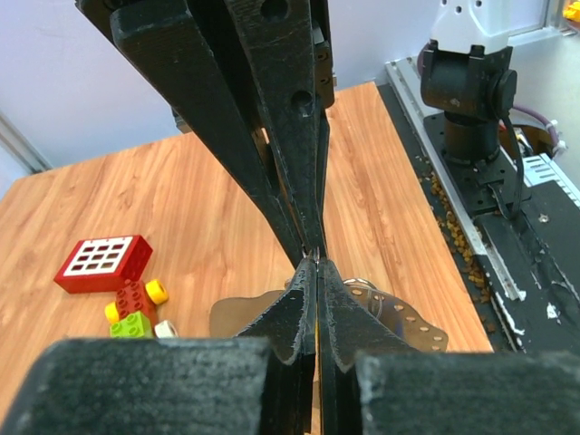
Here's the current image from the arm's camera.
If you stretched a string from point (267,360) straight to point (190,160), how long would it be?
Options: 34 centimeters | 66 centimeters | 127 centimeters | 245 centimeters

66 centimeters

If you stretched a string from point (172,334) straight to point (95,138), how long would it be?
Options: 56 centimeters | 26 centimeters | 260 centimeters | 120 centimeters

56 centimeters

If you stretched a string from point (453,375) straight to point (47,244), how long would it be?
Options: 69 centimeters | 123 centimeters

69 centimeters

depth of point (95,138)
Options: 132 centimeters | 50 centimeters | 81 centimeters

81 centimeters

